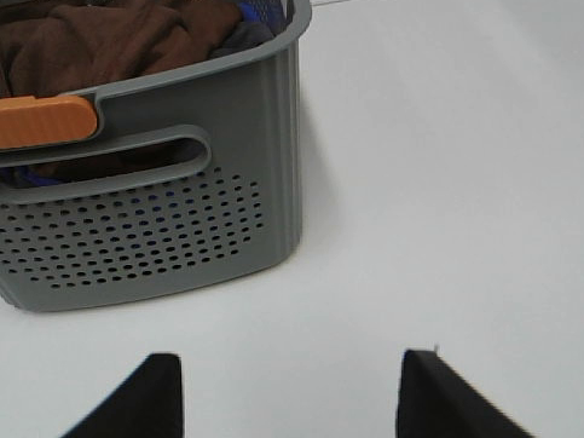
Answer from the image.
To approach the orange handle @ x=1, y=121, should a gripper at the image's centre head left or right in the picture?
Left
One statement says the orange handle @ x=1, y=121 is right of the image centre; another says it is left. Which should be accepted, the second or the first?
The second
